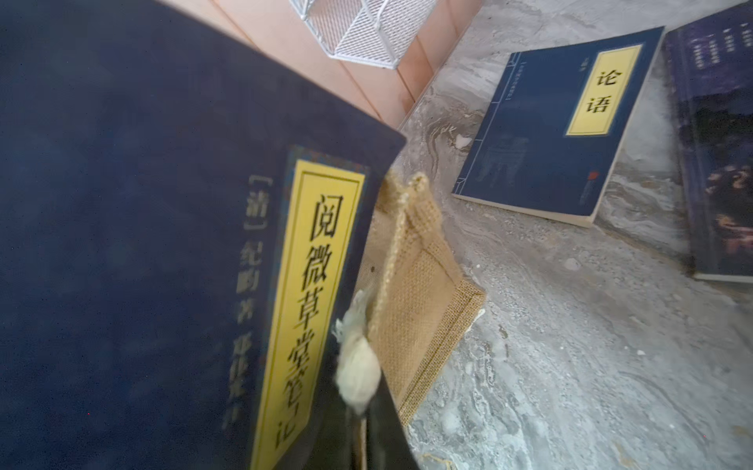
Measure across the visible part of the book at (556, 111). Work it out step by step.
Actual size ≈ 13.7 cm
Edges: (496, 89), (622, 136)
Size in pixels = √((622 - 496)² + (136 - 89)²) = 134 px
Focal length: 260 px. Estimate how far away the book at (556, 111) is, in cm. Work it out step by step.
Depth = focal length · actual size / size in pixels = 260 · 13.7 / 134 = 26.6 cm
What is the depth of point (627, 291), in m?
0.205
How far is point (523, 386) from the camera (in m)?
0.223
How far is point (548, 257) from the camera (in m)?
0.244
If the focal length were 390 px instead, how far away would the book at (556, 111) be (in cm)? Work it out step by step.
Depth = focal length · actual size / size in pixels = 390 · 13.7 / 134 = 39.9 cm
